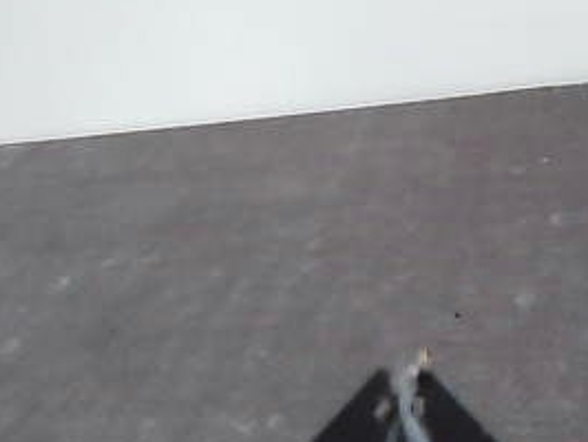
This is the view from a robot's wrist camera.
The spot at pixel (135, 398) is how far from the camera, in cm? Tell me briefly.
Approximately 59 cm.
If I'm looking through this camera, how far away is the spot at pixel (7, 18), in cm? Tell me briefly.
88 cm.
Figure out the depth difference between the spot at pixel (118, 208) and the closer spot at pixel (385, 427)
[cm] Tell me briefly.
It's 68 cm farther away.
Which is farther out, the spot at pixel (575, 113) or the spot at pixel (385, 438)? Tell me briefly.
The spot at pixel (575, 113) lies farther out.
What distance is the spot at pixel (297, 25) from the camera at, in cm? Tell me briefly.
It's about 82 cm away.
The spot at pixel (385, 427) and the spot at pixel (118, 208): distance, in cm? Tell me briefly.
Around 70 cm.
